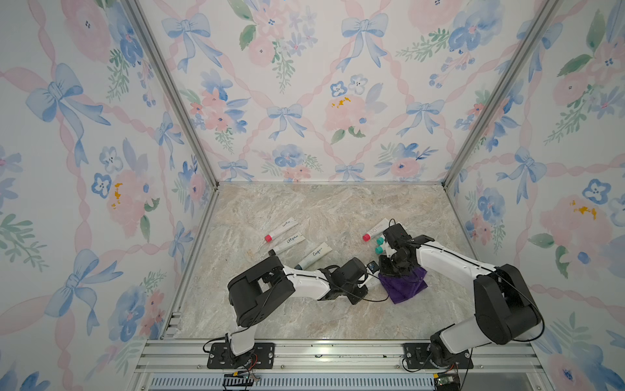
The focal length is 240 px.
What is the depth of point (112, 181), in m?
0.628
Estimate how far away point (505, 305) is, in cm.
44.9
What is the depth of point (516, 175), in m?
0.835
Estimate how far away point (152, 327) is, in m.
0.809
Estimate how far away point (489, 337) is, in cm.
47.5
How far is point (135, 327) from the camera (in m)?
0.737
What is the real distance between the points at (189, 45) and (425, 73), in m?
0.811
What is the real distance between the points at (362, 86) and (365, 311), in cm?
81.2
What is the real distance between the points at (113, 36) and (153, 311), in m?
0.818
